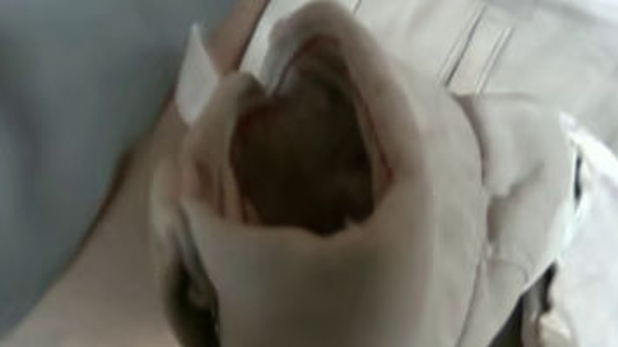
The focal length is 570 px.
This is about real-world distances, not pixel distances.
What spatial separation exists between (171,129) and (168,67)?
0.041 metres

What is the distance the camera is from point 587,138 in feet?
0.979

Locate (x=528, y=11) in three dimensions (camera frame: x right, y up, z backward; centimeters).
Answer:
(11.4, 8.4, -29.5)

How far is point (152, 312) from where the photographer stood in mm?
292

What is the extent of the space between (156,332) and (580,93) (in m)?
0.258

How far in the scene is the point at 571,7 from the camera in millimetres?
297

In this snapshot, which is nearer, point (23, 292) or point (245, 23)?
point (23, 292)

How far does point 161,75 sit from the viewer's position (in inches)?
9.93

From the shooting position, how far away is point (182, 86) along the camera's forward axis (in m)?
0.254

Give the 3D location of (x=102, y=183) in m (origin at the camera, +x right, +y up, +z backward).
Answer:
(-0.092, -0.005, -0.256)

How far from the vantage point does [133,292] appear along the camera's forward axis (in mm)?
290

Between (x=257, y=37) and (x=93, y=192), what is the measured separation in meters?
0.107

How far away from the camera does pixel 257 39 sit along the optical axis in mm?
282

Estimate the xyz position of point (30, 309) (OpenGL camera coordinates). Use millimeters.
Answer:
(-141, -69, -286)

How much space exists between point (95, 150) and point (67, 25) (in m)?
0.053

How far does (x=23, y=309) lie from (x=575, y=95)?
296mm

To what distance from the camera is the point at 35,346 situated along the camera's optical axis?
28.8cm

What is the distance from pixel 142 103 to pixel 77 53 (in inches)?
1.29

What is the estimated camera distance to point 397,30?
0.290 meters
